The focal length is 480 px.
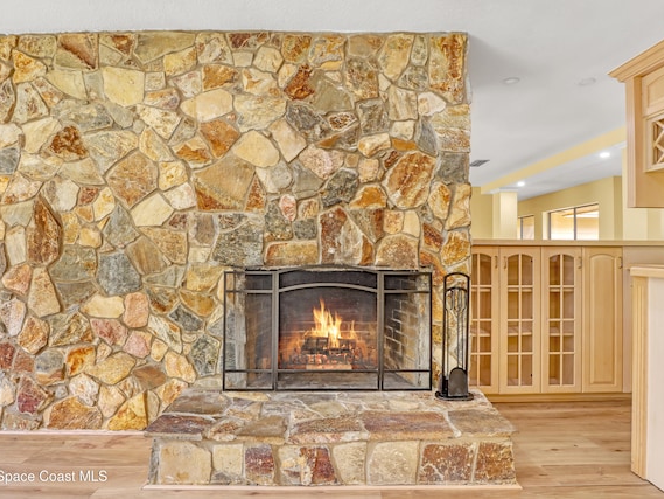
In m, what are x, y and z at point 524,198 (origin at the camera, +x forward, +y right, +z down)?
(8.93, 3.57, -0.95)

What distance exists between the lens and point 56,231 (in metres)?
2.74

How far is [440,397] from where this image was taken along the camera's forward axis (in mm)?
2575

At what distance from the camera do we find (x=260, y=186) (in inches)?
108

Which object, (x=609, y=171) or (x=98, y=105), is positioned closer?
(x=98, y=105)

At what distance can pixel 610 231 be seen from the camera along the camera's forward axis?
651 cm

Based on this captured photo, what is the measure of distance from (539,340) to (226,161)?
2.53 meters

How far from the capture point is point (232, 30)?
2758 millimetres

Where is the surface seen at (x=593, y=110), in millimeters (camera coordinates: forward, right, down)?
(4194, 2272, -1208)

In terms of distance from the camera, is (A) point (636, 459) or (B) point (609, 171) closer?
(A) point (636, 459)

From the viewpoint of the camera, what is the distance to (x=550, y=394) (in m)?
3.50

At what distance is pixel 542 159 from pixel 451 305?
4.22 m

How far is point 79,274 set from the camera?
275 cm

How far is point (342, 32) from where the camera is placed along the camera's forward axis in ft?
9.06

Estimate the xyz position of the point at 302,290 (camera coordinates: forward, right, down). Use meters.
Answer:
(2.94, -0.18, 0.25)

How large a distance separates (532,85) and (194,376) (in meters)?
3.16

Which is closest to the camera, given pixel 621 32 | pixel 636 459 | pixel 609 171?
pixel 636 459

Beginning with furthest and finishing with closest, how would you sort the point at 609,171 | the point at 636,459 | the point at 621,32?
the point at 609,171 > the point at 621,32 > the point at 636,459

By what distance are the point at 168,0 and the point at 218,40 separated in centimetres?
37

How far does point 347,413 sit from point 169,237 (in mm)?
1395

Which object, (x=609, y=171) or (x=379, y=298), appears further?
(x=609, y=171)

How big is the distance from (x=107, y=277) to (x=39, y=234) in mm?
470

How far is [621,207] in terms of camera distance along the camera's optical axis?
6.42m
